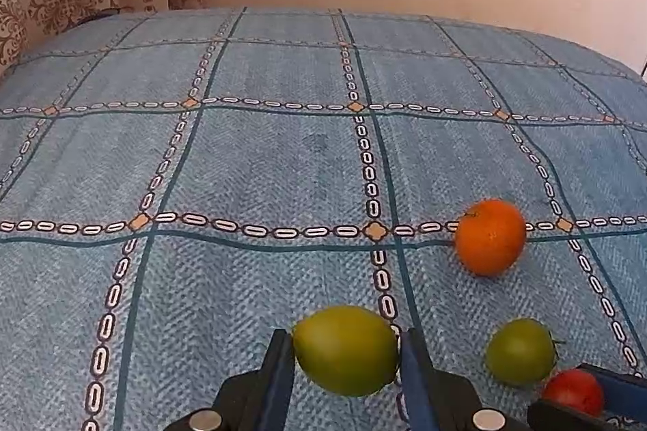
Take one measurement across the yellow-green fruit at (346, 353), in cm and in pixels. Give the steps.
Actual size ≈ 2.8 cm
Edge pixels: (337, 306), (355, 396)
Size in pixels = √((355 − 337)² + (396 − 306)²) = 92 px
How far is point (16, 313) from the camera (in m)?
0.156
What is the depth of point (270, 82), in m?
0.324
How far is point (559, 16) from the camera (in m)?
1.075
